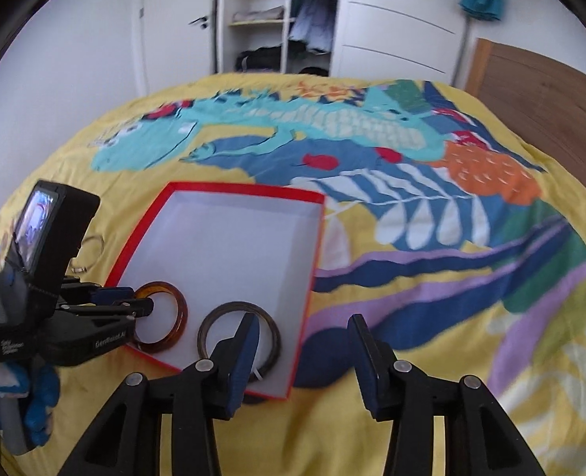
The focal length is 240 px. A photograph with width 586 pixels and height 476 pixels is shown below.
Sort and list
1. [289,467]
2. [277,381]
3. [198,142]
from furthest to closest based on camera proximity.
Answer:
[198,142], [277,381], [289,467]

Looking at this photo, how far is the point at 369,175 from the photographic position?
362 mm

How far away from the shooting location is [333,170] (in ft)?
1.243

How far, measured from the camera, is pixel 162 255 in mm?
256

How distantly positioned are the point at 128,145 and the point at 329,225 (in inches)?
21.42

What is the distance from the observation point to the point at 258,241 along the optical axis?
0.274 metres

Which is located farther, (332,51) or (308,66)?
(308,66)

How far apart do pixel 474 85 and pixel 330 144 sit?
1093 millimetres

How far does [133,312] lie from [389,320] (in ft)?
0.724

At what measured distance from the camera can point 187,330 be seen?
20.0 cm

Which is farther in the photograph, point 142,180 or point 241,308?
point 142,180

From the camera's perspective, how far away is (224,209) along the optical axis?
30.0cm

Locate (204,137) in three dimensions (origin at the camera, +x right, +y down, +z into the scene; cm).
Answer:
(-19.0, -21.8, 46.6)

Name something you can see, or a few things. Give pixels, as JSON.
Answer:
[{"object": "amber bangle", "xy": [181, 313]}, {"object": "dark bangle", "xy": [227, 305]}]

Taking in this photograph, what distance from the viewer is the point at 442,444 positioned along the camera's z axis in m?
0.114

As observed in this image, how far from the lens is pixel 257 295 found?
22.8 cm

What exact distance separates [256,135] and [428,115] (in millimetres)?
508

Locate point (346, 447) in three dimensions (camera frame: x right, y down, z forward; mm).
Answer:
(38, 152, 125)
